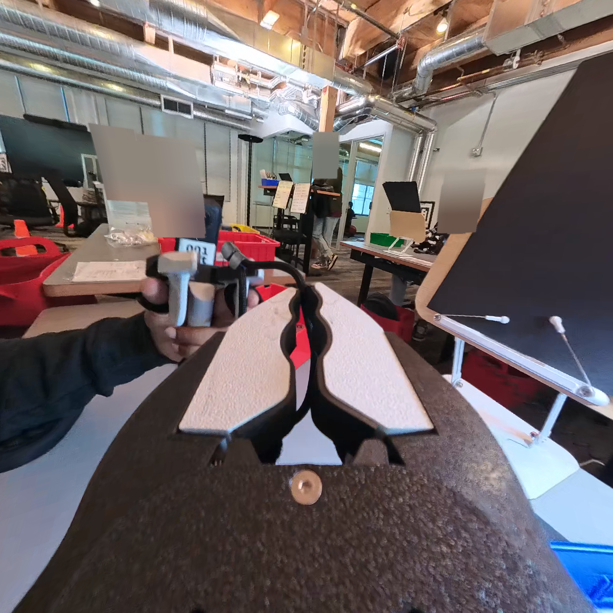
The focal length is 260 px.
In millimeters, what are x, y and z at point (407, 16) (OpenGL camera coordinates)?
(1150, 3292, -2919)

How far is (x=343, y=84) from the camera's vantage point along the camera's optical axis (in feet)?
12.265

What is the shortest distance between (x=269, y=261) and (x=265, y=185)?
4.197 meters

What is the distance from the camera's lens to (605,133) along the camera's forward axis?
349mm

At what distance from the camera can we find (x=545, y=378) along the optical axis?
0.310 m

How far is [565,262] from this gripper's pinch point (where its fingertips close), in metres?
0.396

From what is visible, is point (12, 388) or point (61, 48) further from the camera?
point (61, 48)

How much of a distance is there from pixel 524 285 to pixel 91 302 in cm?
97.4

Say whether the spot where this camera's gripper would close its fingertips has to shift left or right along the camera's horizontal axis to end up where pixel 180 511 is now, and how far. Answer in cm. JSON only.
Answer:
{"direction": "left", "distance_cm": 2.2}

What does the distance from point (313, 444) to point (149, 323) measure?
0.267 metres

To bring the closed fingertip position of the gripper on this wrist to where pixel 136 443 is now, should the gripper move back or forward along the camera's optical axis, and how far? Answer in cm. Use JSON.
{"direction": "back", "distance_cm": 8.3}

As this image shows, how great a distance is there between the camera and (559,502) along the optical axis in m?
0.330

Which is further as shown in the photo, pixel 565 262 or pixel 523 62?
pixel 523 62

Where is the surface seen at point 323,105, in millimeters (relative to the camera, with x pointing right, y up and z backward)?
(284, 3269, -4190)

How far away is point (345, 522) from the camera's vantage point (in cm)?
4.5

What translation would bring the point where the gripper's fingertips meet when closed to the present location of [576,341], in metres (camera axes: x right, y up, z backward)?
(0.322, -0.051, -0.163)

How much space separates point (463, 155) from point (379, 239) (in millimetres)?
3157

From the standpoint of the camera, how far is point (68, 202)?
9.224 ft

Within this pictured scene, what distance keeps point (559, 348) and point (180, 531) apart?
0.430 metres

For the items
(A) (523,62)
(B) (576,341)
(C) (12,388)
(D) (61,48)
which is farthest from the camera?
(D) (61,48)

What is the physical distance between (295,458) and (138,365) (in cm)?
23.0

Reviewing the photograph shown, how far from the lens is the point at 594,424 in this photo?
1524 millimetres

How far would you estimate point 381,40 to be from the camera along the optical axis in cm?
330.6

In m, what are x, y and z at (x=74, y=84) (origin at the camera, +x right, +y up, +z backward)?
(-4.383, 4.196, -4.853)

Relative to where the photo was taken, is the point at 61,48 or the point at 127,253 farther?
the point at 61,48

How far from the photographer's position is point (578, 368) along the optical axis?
11.74 inches

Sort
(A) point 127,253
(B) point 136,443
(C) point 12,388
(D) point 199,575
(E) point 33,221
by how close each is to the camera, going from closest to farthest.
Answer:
(D) point 199,575, (B) point 136,443, (C) point 12,388, (A) point 127,253, (E) point 33,221
